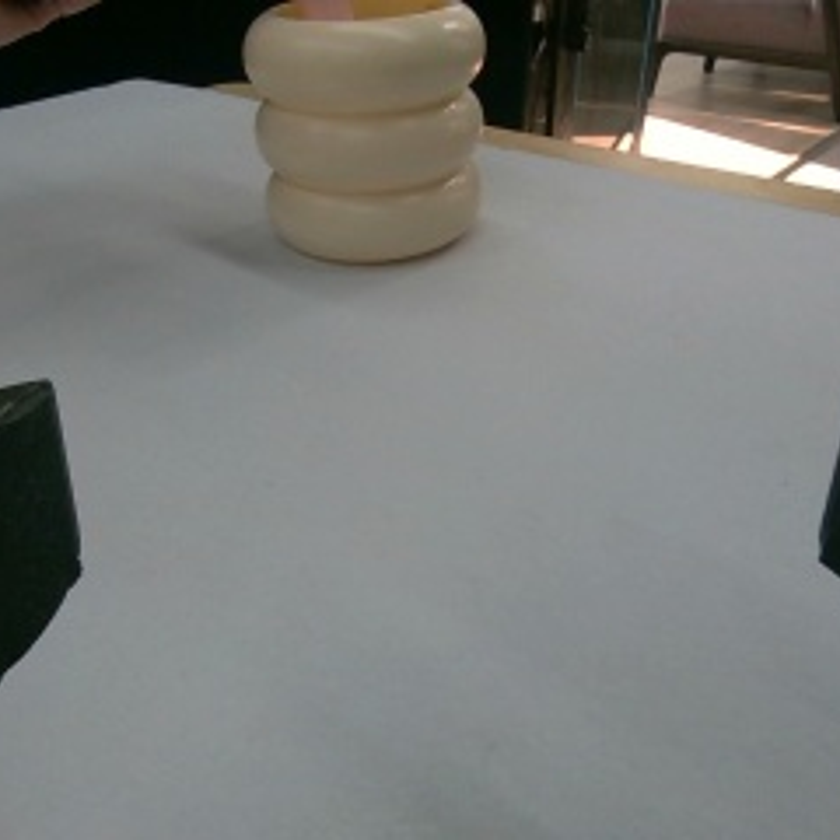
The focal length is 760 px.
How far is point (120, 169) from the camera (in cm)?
47.8
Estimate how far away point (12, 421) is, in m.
0.077
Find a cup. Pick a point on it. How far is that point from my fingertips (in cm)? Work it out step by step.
Where the fingertips would meet: pixel (454, 463), depth ≈ 11.2 cm
Cup: pixel (372, 113), depth ≈ 30.9 cm
Ahead = object depth - fingertip depth = 30.9 - 11.2 = 19.7 cm
Right of the fingertips ≈ -1.7 cm
Down from the fingertips ≈ -13.1 cm
Straight-line distance = √(ahead² + right² + down²) = √(19.7² + (-1.7)² + (-13.1)²) = 23.7 cm
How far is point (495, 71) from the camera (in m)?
1.527
